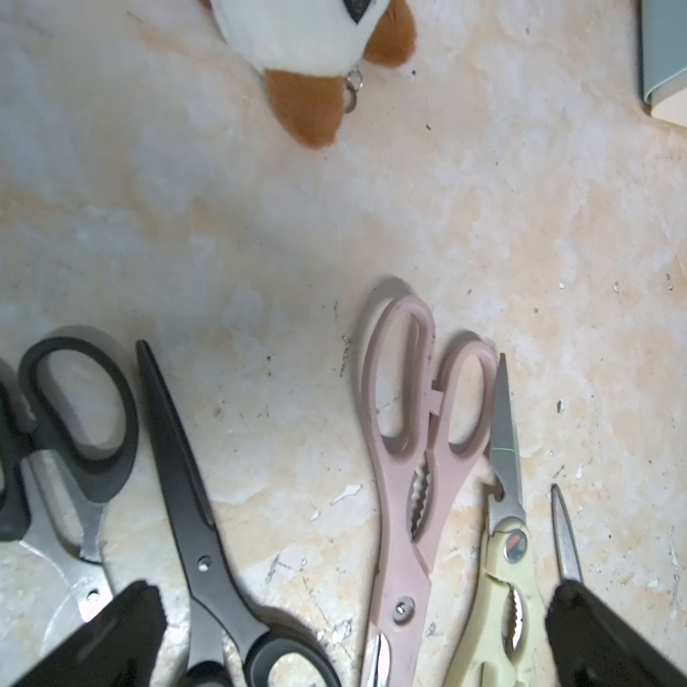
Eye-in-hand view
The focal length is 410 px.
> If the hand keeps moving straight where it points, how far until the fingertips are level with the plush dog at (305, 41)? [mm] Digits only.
109
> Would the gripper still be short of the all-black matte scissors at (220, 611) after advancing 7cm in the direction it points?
no
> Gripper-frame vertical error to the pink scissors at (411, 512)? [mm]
50 down
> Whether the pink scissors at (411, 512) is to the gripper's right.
yes
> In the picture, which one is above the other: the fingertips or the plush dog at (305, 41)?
the plush dog at (305, 41)
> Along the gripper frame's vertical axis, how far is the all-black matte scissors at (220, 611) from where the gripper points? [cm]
5.1 down
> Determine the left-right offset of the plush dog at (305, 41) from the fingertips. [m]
0.020 left
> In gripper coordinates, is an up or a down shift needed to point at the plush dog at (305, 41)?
up
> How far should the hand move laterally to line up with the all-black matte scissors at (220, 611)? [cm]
5.2 left
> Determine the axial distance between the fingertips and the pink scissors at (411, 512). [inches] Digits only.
3.0
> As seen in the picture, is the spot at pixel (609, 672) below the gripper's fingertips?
yes
